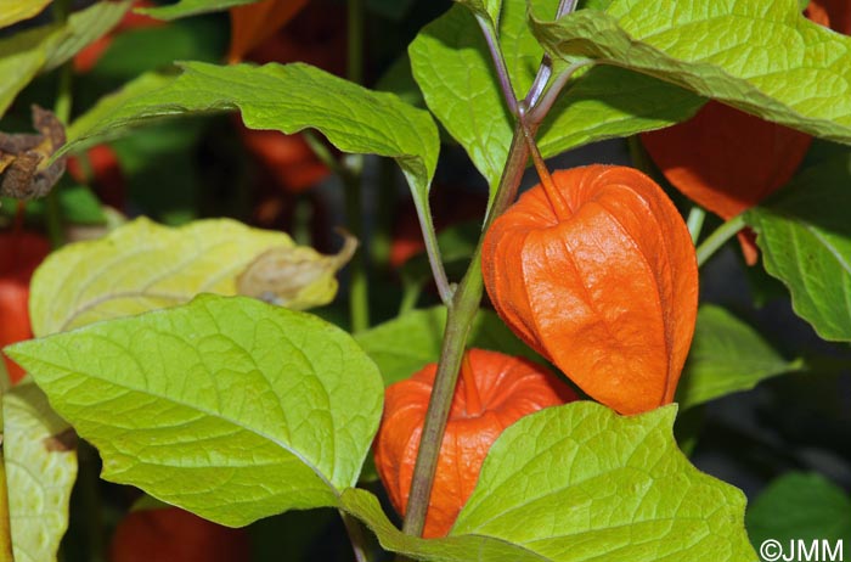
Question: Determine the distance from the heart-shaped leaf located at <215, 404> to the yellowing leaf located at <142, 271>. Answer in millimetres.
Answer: 119mm

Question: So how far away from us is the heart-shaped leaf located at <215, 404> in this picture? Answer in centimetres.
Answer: Its depth is about 41.0cm.

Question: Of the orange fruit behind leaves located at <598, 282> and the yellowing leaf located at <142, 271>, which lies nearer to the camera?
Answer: The orange fruit behind leaves is nearer.

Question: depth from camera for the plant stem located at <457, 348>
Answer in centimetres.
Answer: Estimated at 39.7cm.

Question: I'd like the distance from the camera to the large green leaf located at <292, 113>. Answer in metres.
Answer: Looks like 0.387m.

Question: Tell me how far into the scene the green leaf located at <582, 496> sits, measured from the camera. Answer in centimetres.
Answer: Roughly 38.6cm.

